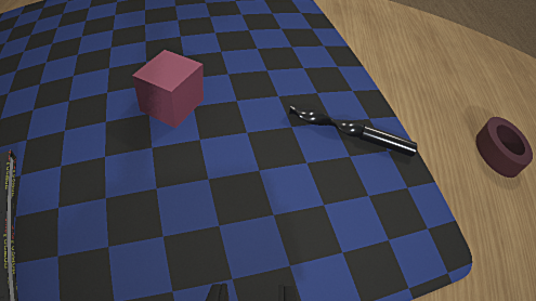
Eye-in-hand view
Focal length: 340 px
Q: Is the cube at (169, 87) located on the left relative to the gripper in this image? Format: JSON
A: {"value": true}
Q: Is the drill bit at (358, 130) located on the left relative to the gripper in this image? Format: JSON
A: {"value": false}
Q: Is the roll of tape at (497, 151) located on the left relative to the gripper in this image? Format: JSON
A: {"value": false}
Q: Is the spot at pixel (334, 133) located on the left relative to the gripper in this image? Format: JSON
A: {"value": false}
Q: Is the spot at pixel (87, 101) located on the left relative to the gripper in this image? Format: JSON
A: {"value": true}
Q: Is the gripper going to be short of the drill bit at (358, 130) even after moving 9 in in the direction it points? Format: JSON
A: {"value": false}
